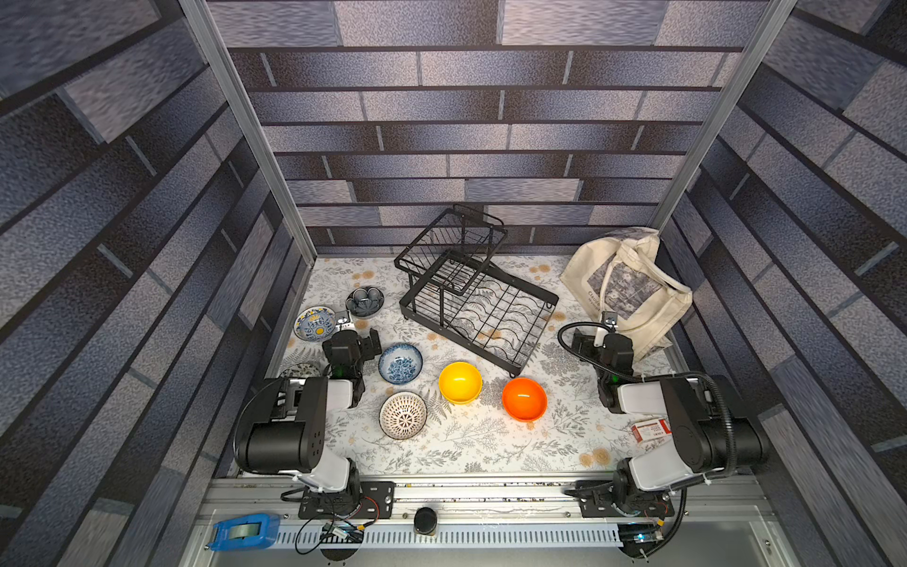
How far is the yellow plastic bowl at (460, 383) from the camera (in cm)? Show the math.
Physical span ≈ 11.5 cm
Opposite edges: (438, 383), (482, 383)
Apparent span = 482 - 438 = 44 px
Focal length ≈ 340 px
Depth = focal length × physical span / apparent span = 340 × 11.5 / 44 = 88.9 cm
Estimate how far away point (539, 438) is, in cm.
84.3
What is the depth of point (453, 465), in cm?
80.3
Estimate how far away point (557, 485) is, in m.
0.789
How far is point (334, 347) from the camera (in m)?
0.726
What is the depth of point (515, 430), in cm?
85.4
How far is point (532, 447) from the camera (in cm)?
82.9
